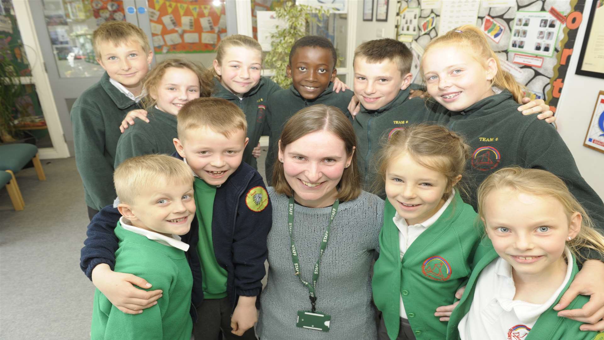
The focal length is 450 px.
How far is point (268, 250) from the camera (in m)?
1.32
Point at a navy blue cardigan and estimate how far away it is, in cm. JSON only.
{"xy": [226, 238], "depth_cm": 128.6}
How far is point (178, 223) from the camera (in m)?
1.18
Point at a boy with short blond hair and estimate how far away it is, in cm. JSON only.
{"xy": [109, 106], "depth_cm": 170.6}
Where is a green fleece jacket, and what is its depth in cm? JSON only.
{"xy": [98, 138], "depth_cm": 168.3}
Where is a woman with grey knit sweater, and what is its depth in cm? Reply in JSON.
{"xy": [320, 235], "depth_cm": 127.2}
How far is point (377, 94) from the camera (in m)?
1.66
